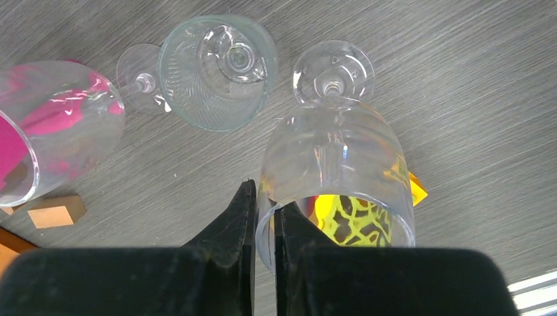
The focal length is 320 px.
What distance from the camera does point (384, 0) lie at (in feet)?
0.868

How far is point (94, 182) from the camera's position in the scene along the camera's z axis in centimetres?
36.1

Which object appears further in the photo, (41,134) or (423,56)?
(423,56)

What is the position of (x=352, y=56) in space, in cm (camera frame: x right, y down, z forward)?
(6.5, -9.0, 28.4)

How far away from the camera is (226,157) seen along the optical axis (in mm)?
334

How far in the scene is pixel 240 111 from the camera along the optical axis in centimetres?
20.0

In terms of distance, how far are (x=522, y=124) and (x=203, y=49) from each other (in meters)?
0.290

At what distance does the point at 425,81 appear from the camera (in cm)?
28.8

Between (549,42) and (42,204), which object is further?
(42,204)

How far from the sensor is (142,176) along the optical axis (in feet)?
1.157

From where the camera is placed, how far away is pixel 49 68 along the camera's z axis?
0.174 metres

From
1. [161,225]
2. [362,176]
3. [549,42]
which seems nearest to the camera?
[362,176]

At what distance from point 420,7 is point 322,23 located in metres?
0.080

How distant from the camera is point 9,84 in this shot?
0.149 m

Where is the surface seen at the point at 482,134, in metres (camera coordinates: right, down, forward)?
(0.191, -0.022, 0.303)

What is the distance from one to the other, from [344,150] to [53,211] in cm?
35.2

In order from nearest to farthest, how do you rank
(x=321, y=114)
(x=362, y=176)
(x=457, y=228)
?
1. (x=362, y=176)
2. (x=321, y=114)
3. (x=457, y=228)

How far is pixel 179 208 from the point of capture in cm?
36.6

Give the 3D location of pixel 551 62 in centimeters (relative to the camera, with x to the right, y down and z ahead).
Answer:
(23.1, -8.1, 27.3)

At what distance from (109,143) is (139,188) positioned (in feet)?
0.541

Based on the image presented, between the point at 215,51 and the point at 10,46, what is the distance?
0.252 metres

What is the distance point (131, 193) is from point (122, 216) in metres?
0.037

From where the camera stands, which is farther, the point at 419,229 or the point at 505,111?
the point at 419,229
